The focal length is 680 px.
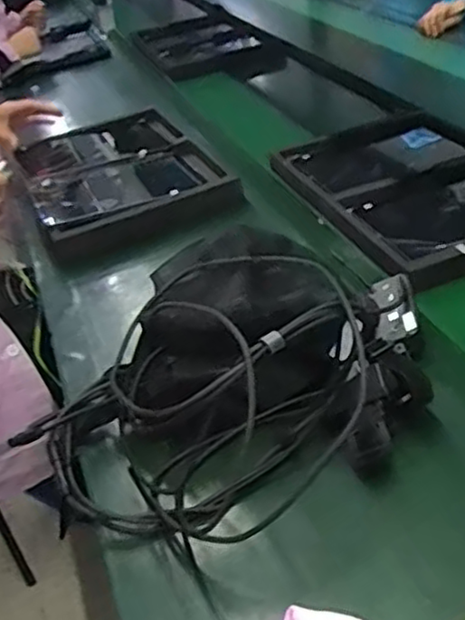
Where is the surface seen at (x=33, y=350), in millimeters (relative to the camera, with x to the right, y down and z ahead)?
(-328, 66, 1150)

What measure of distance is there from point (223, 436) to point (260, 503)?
83 mm

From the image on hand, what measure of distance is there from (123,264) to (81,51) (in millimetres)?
1116

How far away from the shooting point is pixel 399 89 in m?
1.763

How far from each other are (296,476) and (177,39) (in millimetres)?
1525

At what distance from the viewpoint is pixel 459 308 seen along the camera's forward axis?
2.450 feet

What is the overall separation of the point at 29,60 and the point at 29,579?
1.256 meters

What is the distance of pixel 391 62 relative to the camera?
1.687 m

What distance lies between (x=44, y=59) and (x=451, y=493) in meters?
1.645

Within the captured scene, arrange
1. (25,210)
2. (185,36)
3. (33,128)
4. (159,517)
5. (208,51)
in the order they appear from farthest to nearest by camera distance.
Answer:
(185,36)
(208,51)
(33,128)
(25,210)
(159,517)

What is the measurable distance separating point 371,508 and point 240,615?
0.141 meters

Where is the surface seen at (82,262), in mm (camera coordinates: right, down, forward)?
(-211, -67, 983)

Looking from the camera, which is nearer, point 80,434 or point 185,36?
point 80,434

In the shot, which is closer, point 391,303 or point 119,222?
point 391,303

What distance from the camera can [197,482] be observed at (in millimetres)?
627

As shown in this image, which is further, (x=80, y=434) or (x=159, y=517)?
(x=80, y=434)

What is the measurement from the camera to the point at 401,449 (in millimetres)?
588

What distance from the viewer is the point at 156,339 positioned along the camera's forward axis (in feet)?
2.062

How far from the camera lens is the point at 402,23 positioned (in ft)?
7.122

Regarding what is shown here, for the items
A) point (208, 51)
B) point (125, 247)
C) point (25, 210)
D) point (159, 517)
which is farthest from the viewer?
point (208, 51)

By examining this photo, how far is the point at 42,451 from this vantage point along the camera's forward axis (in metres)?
1.199

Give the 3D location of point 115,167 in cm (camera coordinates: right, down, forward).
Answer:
(-19.8, -24.2, 117.5)

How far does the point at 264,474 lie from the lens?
23.87 inches
